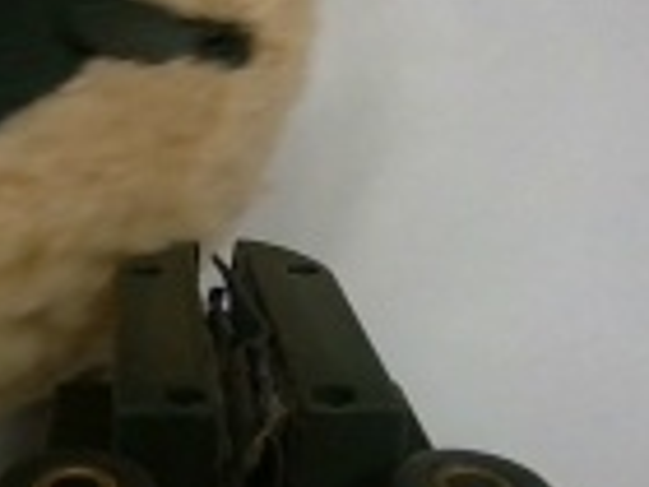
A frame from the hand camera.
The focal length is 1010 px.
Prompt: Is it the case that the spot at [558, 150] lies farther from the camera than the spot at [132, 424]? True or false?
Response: true

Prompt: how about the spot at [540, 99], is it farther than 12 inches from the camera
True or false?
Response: false

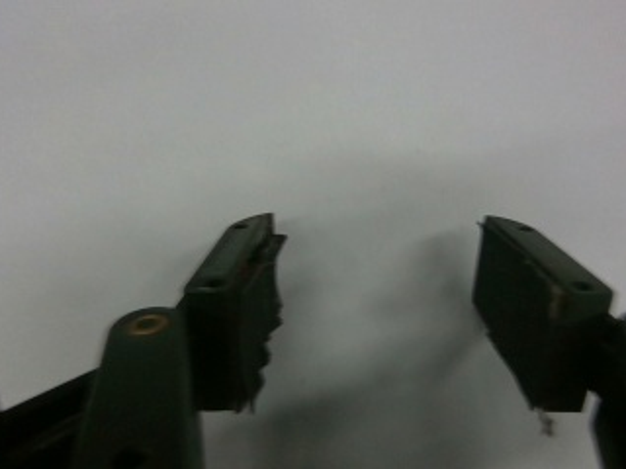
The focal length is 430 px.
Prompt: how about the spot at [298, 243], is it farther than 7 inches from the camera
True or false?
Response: false

